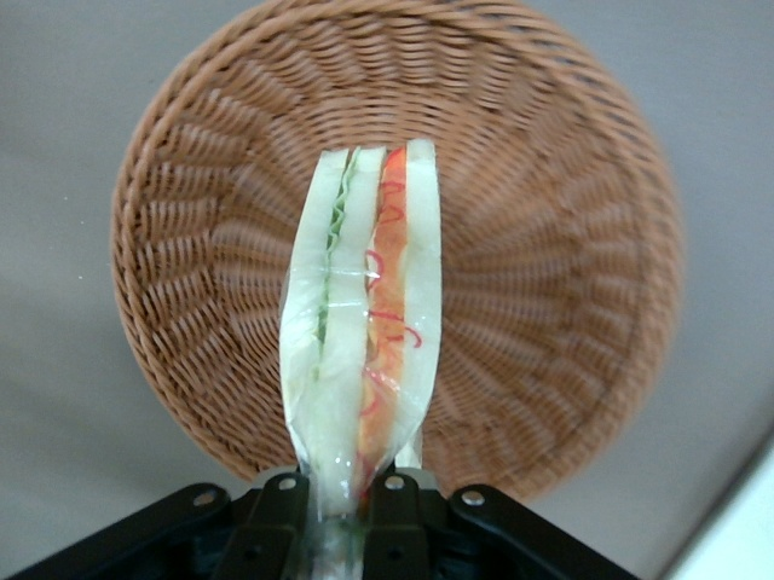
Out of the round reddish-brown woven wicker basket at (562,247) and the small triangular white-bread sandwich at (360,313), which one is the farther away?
the round reddish-brown woven wicker basket
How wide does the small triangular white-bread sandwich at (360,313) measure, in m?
0.05 m
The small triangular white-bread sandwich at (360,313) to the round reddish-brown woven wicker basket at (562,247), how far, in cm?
16 cm
